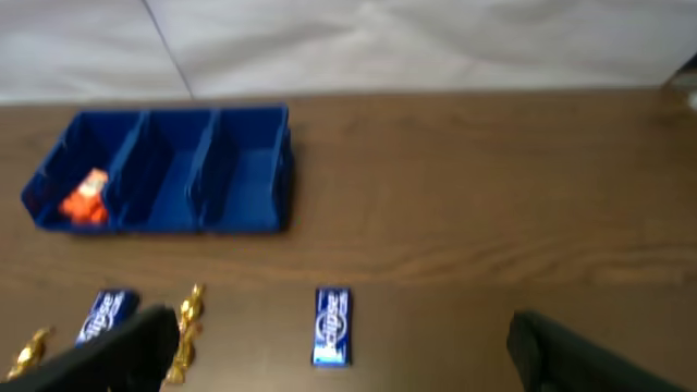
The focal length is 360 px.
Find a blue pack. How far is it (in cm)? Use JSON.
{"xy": [332, 310], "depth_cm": 36.6}
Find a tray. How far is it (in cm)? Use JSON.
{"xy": [197, 162], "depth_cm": 42.0}
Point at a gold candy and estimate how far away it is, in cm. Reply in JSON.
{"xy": [29, 355], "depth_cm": 36.6}
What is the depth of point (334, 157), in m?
0.53
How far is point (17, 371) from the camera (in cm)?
36.1
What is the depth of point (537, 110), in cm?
57.4
